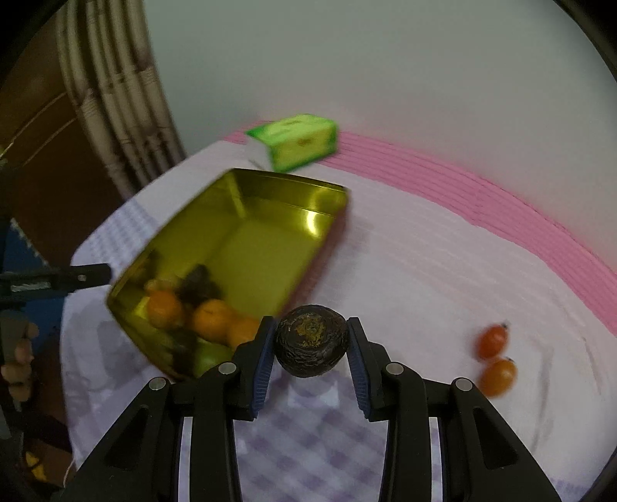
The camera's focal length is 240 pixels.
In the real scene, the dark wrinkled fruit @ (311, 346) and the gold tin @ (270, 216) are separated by 8.5 in, point to point.
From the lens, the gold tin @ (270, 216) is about 11.5 in away.
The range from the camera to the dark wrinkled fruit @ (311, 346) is 4.1 in.
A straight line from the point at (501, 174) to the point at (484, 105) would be 4.8 in long.
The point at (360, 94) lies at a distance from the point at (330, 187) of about 11.2 in.
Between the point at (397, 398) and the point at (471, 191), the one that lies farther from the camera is the point at (471, 191).
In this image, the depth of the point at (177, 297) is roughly 8.1 in.
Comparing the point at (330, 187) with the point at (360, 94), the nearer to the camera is the point at (330, 187).
